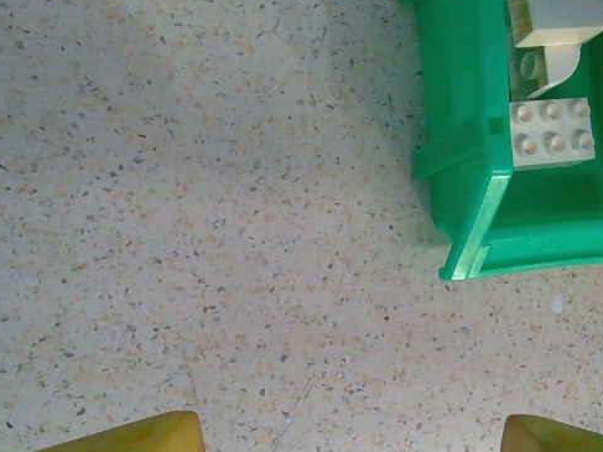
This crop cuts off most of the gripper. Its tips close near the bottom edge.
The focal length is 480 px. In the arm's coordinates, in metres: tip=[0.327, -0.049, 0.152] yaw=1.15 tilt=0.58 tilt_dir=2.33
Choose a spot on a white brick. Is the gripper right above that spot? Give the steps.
White brick: pixel (551, 131)
Where the gripper would land: (280, 351)
Offset right in the picture ≈ 0.129 m
Offset up in the picture ≈ 0.108 m
Picture right, in the arm's axes = (cos(yaw), sin(yaw)) = (cos(1.15), sin(1.15)) = (0.408, 0.913)
Picture up, in the arm's axes = (-sin(yaw), cos(yaw)) = (-0.913, 0.408)
Move = offset right · picture right + offset up · picture up = 0.129 · (0.408, 0.913) + 0.108 · (-0.913, 0.408) = (-0.046, 0.162) m
New position = tip + move = (0.327, -0.049) + (-0.046, 0.162) = (0.281, 0.113) m
Length of the move = √((-0.046)² + 0.162²) = 0.168 m
Lined up (within 0.02 m)? 0.168 ≥ 0.02, so no
